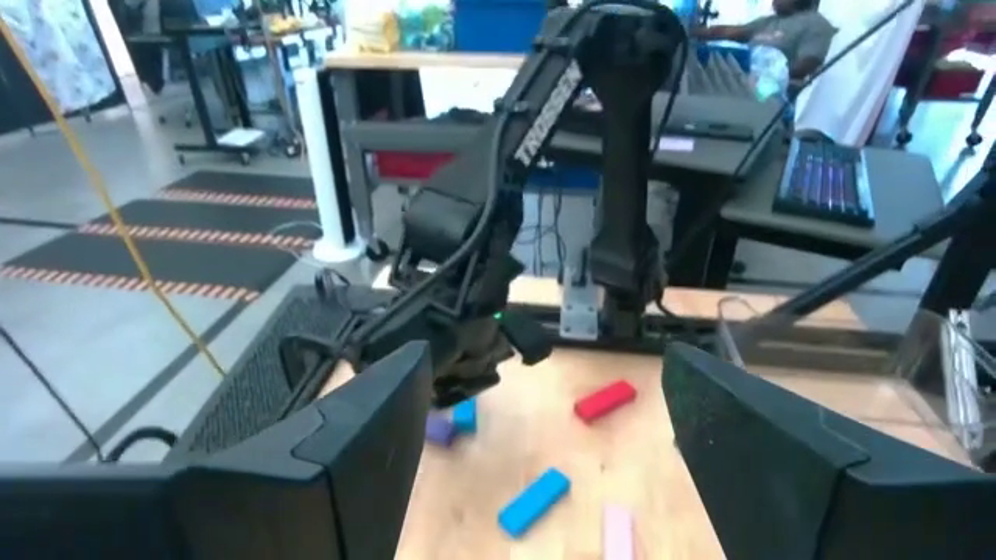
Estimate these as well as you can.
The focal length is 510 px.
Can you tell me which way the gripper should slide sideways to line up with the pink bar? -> right
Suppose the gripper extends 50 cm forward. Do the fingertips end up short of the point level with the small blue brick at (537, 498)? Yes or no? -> no
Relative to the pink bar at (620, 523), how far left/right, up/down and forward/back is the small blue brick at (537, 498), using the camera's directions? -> 7.2 cm to the left; 1.4 cm up; 1.9 cm forward
